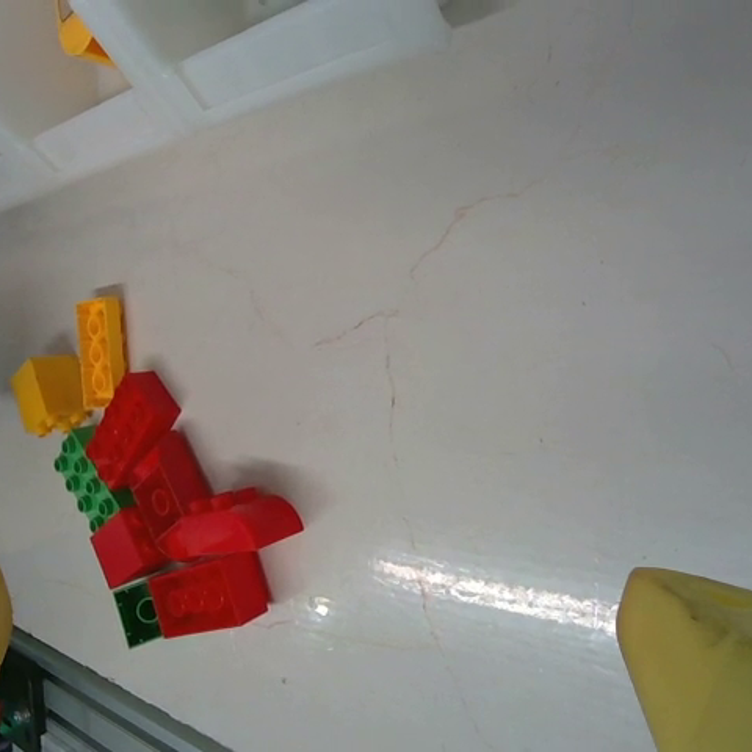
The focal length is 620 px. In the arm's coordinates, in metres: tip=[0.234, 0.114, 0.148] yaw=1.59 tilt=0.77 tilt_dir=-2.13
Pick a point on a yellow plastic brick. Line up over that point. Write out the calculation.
Yellow plastic brick: at (101, 317)
Going straight down, the gripper lands at: (579, 453)
Gap right in the image ≈ -0.261 m
Gap up in the image ≈ 0.047 m
Image right, in the arm's axes = (cos(yaw), sin(yaw)) = (cos(1.59), sin(1.59)) = (-0.019, 1.000)
Image up, in the arm's axes = (-sin(yaw), cos(yaw)) = (-1.000, -0.019)
Move = gap right * image right + gap up * image up = -0.261 * (-0.019, 1.000) + 0.047 * (-1.000, -0.019) = (-0.042, -0.262) m
Goal = tip + move = (0.234, 0.114) + (-0.042, -0.262) = (0.192, -0.148) m
Length of the move = sqrt((-0.042)^2 + (-0.262)^2) = 0.265 m
Lined up before the move (within 0.02 m)? 0.265 >= 0.02, so no
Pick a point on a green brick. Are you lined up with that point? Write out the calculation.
Green brick: at (137, 607)
Going straight down, the gripper lands at: (579, 453)
Gap right in the image ≈ -0.217 m
Gap up in the image ≈ -0.109 m
Image right, in the arm's axes = (cos(yaw), sin(yaw)) = (cos(1.59), sin(1.59)) = (-0.019, 1.000)
Image up, in the arm's axes = (-sin(yaw), cos(yaw)) = (-1.000, -0.019)
Move = gap right * image right + gap up * image up = -0.217 * (-0.019, 1.000) + (-0.109) * (-1.000, -0.019) = (0.113, -0.215) m
Goal = tip + move = (0.234, 0.114) + (0.113, -0.215) = (0.347, -0.101) m
Length of the move = sqrt(0.113^2 + (-0.215)^2) = 0.243 m
Lined up (within 0.02 m)? 0.243 >= 0.02, so no
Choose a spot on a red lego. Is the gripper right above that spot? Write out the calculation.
Red lego: at (220, 594)
Going straight down, the gripper lands at: (579, 453)
Gap right in the image ≈ -0.152 m
Gap up in the image ≈ -0.083 m
Image right, in the arm's axes = (cos(yaw), sin(yaw)) = (cos(1.59), sin(1.59)) = (-0.019, 1.000)
Image up, in the arm's axes = (-sin(yaw), cos(yaw)) = (-1.000, -0.019)
Move = gap right * image right + gap up * image up = -0.152 * (-0.019, 1.000) + (-0.083) * (-1.000, -0.019) = (0.086, -0.150) m
Goal = tip + move = (0.234, 0.114) + (0.086, -0.150) = (0.320, -0.036) m
Length of the move = sqrt(0.086^2 + (-0.150)^2) = 0.173 m
Lined up (within 0.02 m)? 0.173 >= 0.02, so no
